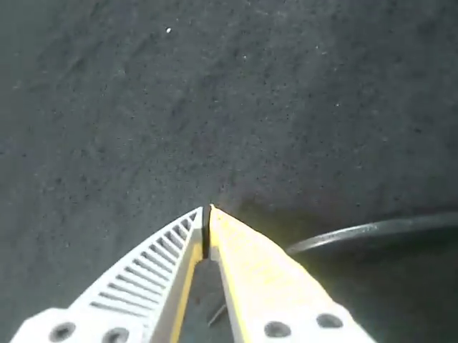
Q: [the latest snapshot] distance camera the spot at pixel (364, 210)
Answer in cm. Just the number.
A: 11.9
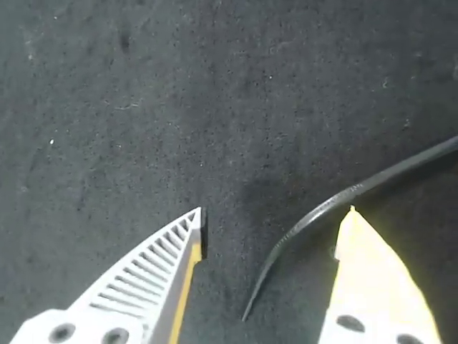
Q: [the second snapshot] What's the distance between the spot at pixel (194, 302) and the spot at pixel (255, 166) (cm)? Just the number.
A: 6.8
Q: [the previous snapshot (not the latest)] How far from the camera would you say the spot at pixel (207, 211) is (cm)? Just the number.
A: 13.6
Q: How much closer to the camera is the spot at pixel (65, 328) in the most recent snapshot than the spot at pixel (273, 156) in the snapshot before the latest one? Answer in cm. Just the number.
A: 5.4
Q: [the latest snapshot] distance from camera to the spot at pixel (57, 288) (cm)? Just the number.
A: 16.6
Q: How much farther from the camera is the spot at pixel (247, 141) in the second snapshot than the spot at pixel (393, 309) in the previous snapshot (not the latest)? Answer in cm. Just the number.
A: 2.6
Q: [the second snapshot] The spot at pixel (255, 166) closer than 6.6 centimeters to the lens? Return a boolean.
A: false
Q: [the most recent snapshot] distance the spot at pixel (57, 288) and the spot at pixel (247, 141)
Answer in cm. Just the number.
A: 12.2
